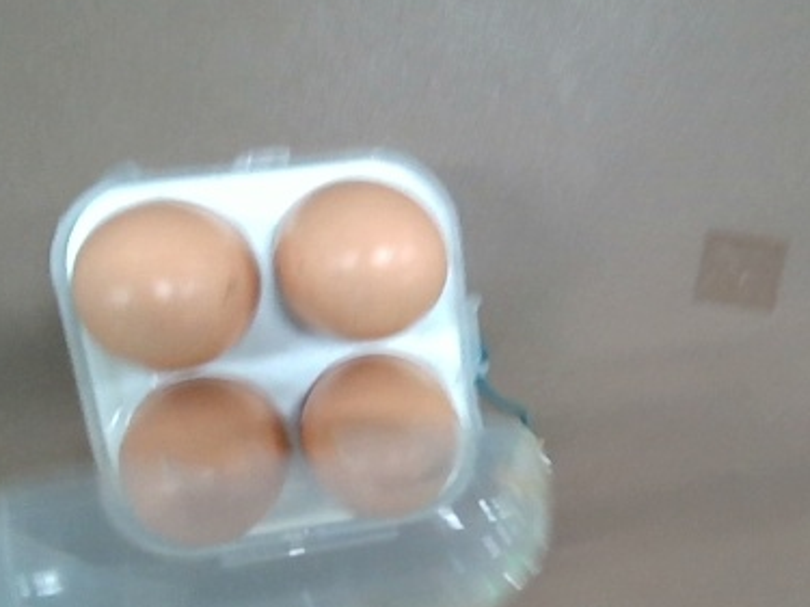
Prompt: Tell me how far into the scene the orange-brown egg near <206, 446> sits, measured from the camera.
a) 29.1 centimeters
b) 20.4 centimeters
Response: b

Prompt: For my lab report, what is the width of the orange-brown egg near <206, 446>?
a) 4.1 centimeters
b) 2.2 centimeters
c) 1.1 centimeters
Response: a

